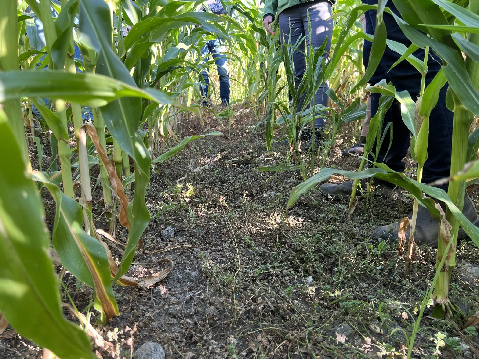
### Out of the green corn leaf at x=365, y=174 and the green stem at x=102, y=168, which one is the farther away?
The green stem

